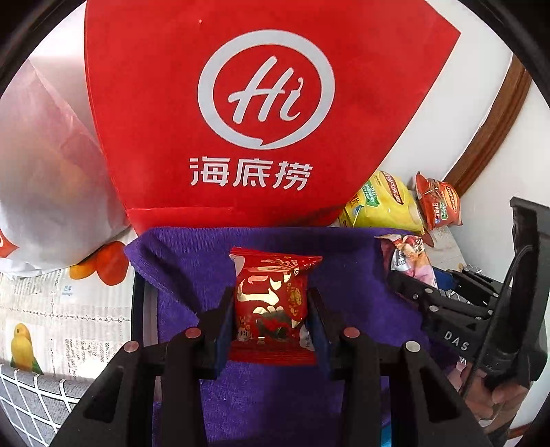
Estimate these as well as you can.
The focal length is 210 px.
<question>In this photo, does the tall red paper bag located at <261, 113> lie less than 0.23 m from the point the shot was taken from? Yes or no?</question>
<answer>yes</answer>
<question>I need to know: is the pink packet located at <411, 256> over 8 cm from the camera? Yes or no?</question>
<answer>yes</answer>
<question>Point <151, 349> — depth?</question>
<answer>6.6 cm</answer>
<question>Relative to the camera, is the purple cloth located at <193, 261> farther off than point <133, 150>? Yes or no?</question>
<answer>yes</answer>
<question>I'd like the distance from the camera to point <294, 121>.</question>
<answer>12.3 cm</answer>
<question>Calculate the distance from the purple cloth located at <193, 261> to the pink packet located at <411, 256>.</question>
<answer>20.0 cm</answer>
